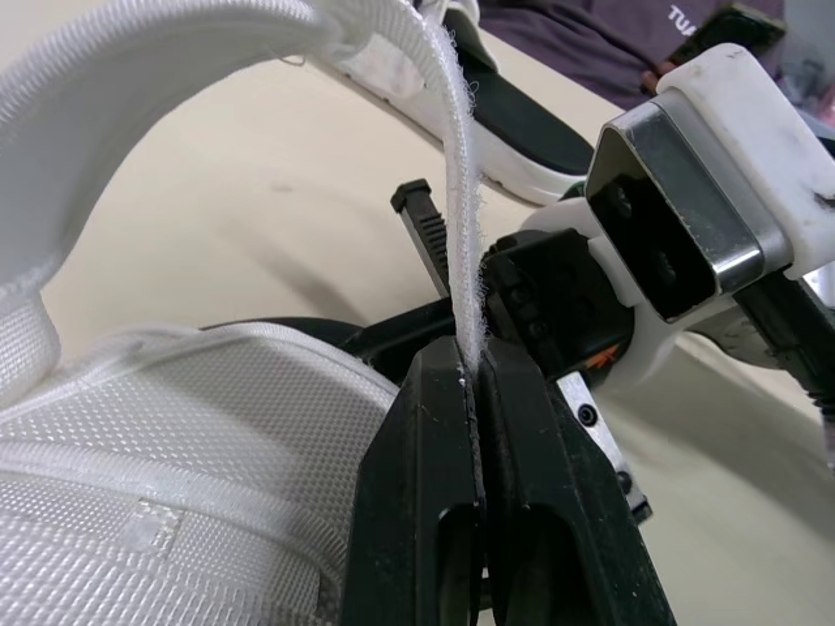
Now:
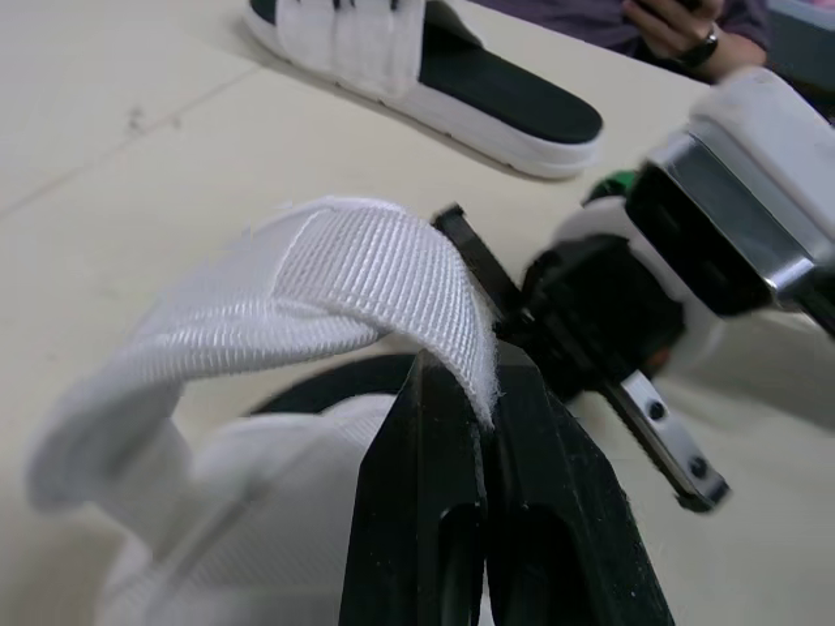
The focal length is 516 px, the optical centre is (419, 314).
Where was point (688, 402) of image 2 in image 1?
[634, 440]
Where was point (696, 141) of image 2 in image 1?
[659, 109]
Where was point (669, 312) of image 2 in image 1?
[619, 314]
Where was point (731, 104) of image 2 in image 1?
[697, 73]
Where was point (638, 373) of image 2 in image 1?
[576, 374]
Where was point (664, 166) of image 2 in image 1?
[621, 128]
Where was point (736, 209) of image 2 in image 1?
[689, 183]
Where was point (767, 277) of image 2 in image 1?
[713, 259]
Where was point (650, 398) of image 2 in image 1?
[583, 401]
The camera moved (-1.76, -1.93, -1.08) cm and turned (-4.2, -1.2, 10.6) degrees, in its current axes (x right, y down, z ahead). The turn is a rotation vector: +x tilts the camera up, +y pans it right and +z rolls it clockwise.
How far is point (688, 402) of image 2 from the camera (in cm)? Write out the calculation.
Match in image 1: (634, 440)
Lens distortion: small
With the camera's turn undone = (634, 440) rotated by (4.2, 1.2, -10.6) degrees = (660, 359)
Disparity in y = 359 − 402 = -43 px
Pixels from centre = 359 − 314 = 45 px
Depth = (focal length × move down − pixels from centre × move ahead) / disparity = (516 × (-1.93) − 45 × (-1.08)) / (-43) = (-995.88 − (-48.6)) / (-43) = -947.28 / (-43) = 22.0 cm
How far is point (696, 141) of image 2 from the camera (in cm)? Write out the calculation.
Match in image 1: (659, 109)
Lens distortion: small
With the camera's turn undone = (659, 109) rotated by (4.2, 1.2, -10.6) degrees = (634, 18)
Disparity in y = 18 − 141 = -123 px
Pixels from centre = 18 − 314 = -296 px
Depth = (focal length × move down − pixels from centre × move ahead) / disparity = (516 × (-1.93) − (-296) × (-1.08)) / (-123) = (-995.88 − 319.68) / (-123) = -1315.56 / (-123) = 10.7 cm
